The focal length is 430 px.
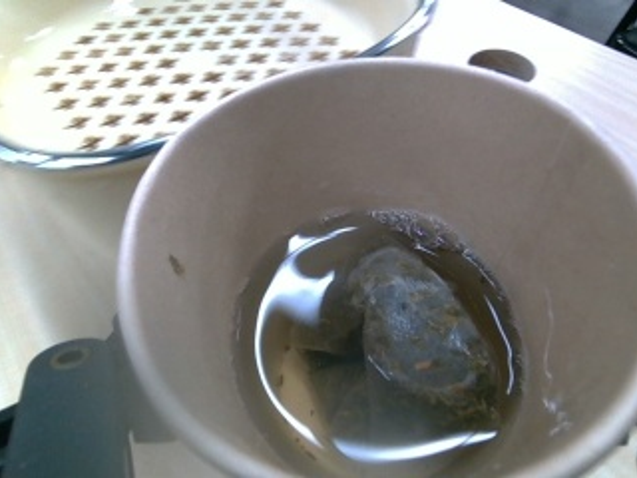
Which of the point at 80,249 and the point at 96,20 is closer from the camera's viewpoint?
the point at 96,20

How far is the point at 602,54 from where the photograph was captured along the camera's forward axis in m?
0.325

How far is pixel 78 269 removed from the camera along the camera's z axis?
231 millimetres

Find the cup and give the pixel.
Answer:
(419,180)

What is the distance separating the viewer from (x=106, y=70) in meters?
0.161

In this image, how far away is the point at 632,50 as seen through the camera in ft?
2.599

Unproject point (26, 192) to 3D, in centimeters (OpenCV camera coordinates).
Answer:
(-18.0, -2.9, 26.7)

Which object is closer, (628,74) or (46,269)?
(46,269)

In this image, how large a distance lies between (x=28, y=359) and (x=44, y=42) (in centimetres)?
14.0

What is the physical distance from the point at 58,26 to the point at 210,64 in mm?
68

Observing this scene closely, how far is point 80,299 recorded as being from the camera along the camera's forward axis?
0.220 metres

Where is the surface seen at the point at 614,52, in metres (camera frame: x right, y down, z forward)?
(0.226, -0.142, 0.326)

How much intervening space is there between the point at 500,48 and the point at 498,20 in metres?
0.044

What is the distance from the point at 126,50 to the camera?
16.9 centimetres

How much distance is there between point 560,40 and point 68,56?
347mm

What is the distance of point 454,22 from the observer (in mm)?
362

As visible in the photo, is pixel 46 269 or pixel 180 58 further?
pixel 46 269

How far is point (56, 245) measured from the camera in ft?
0.791
